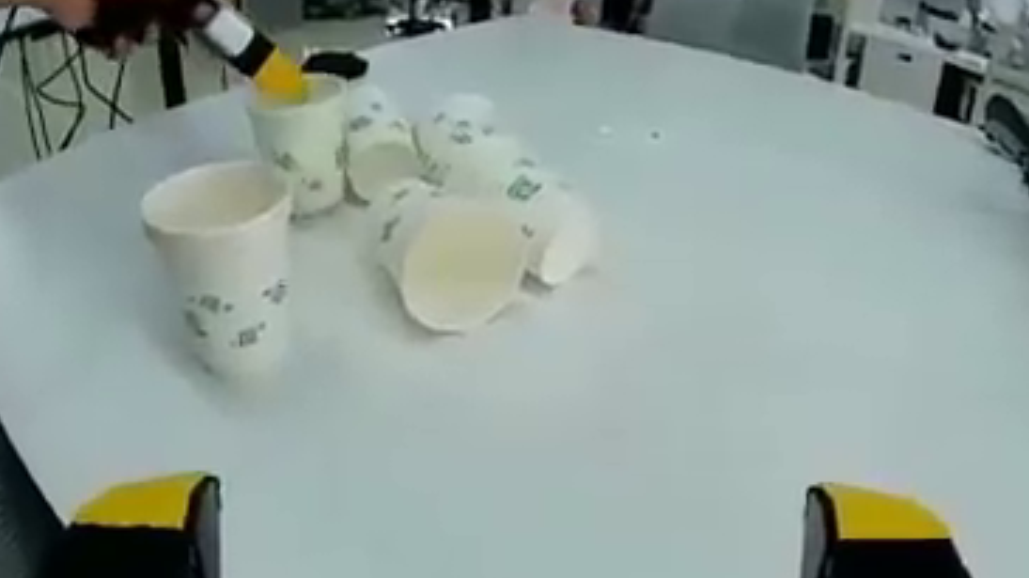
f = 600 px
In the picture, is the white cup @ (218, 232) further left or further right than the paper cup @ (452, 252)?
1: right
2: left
2

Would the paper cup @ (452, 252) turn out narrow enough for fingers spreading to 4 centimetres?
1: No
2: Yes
1

